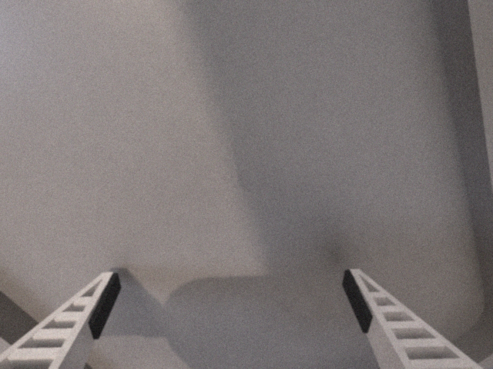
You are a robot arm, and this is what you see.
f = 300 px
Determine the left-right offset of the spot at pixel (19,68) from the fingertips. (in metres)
0.055 m left.
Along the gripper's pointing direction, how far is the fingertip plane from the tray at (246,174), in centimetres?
0.6 cm.
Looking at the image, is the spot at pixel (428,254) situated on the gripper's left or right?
Right.
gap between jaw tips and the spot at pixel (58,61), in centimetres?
8.5 cm.
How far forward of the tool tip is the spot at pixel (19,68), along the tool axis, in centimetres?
0.6 cm.
